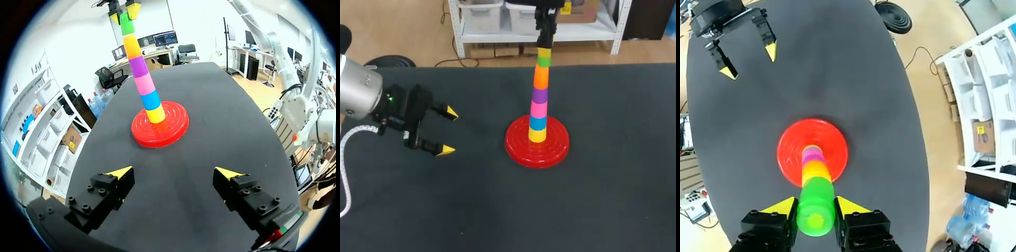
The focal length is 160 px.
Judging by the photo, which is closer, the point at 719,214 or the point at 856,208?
the point at 856,208

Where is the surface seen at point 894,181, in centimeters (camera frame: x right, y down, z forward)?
(13.5, 15.0, 41.8)

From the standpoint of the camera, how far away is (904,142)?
0.43 m

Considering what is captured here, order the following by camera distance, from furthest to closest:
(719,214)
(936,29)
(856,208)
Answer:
1. (936,29)
2. (719,214)
3. (856,208)

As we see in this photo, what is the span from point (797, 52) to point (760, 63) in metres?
0.10

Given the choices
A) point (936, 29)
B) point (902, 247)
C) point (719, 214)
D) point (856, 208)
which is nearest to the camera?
point (856, 208)

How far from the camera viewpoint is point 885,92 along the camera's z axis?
42.7 centimetres

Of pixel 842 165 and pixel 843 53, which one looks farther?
pixel 843 53

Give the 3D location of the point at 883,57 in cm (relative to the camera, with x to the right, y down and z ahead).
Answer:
(11.1, -20.2, 43.4)

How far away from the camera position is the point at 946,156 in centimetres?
131.9

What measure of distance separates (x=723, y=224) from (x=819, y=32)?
65.4 centimetres

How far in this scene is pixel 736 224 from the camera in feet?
1.03

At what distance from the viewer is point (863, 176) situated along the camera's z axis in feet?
1.32

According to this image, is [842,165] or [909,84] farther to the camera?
[909,84]

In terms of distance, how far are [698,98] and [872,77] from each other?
1.694 ft

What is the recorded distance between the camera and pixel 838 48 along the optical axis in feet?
1.34

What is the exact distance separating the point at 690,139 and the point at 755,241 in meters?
1.08

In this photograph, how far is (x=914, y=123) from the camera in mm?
440

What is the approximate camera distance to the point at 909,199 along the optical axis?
1.393ft

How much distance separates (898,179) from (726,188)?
48.6cm

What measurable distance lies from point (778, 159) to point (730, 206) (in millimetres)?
224

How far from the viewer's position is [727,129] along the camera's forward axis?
33.5 centimetres

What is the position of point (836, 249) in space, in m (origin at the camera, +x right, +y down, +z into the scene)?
(-0.019, 0.359, 0.367)
